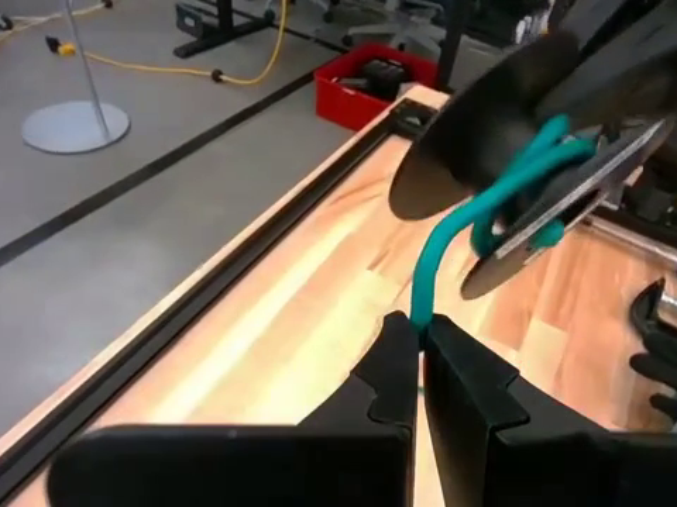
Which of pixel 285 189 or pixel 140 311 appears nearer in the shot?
pixel 140 311

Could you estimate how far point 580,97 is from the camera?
5.17 inches

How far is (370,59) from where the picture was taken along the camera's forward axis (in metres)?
2.429

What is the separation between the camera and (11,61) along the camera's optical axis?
2.319 metres

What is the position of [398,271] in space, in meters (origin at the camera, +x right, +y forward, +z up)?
(0.066, 0.493, -0.019)

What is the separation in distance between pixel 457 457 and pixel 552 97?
110mm

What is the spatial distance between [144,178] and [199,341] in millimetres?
1580

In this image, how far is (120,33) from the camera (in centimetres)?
270.3

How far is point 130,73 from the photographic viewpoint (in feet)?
7.776

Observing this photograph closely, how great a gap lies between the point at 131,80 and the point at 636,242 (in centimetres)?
241.6

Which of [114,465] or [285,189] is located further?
[285,189]

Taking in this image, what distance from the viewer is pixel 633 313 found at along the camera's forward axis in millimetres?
466

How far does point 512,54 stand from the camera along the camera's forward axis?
113 millimetres

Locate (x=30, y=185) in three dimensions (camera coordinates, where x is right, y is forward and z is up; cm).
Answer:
(-111.9, 171.6, 24.8)

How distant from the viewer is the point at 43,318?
1332 mm

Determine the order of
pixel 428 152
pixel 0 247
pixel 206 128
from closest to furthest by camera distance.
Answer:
1. pixel 428 152
2. pixel 0 247
3. pixel 206 128

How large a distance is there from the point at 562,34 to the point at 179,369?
0.366 m
